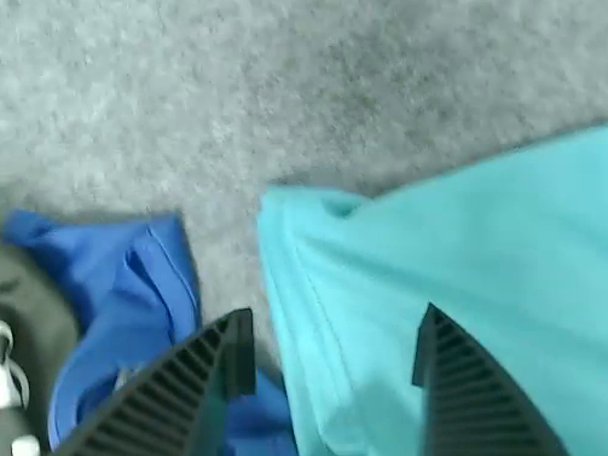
- camera to pixel (415, 269) distance pls
- I'd estimate 21.8 centimeters.
- the camera and pixel (131, 109) less than 16 centimeters apart?
- No
- i need the depth for pixel (324, 125)
- It's about 22.9 centimeters away.
- what is distance of pixel (372, 86) to the camera
- Roughly 22.6 centimeters.
- What's the depth to pixel (339, 450)?
- About 21.3 centimeters.
- Measure the straight-line distance from pixel (415, 269) to pixel (324, 125).
- roughly 7.0 centimeters
